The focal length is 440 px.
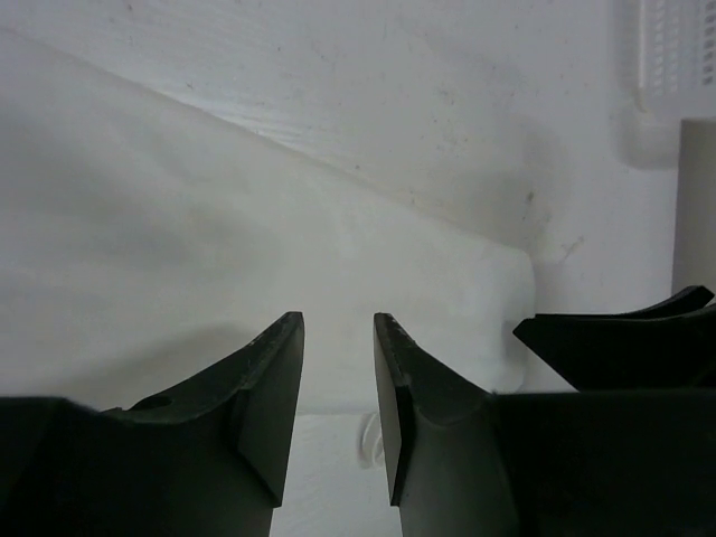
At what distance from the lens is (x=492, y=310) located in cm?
30.8

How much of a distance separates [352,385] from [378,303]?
4.5 cm

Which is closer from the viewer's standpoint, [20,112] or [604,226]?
[20,112]

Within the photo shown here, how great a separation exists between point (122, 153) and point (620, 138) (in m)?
0.462

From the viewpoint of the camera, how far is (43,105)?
13.7 centimetres

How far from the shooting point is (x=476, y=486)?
0.140ft

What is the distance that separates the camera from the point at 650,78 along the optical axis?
443 millimetres

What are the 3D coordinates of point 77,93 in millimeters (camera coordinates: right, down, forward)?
(-90, -60, 143)

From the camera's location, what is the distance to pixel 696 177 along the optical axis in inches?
23.14

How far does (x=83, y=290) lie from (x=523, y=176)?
29.0 centimetres

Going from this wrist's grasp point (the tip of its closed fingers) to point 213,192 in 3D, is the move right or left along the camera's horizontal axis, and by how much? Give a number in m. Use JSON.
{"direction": "left", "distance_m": 0.050}

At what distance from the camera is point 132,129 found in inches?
6.06

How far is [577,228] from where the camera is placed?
385mm

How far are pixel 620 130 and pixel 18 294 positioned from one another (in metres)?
0.503

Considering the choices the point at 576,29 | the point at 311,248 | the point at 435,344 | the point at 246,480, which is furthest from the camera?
the point at 576,29

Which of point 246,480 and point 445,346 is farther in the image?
point 445,346

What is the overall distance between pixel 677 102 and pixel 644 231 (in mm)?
139

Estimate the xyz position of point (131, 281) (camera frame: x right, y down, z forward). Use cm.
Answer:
(-7.9, 0.2, 15.7)

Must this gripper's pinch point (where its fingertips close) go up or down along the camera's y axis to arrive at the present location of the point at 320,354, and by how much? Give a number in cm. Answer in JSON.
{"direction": "down", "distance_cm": 2.2}

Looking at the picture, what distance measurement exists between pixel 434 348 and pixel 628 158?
34.4 centimetres

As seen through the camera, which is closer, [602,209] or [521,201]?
[521,201]

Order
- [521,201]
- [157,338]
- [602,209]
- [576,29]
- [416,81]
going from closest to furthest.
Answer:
[157,338], [416,81], [521,201], [576,29], [602,209]

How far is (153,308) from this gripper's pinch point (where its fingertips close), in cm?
7.0

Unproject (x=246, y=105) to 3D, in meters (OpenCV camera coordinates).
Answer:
(-0.043, -0.070, 0.180)

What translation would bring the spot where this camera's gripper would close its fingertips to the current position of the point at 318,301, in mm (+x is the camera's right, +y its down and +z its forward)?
(-10, -4, 61)

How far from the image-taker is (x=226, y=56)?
17.3 centimetres

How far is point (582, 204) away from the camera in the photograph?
0.389 metres
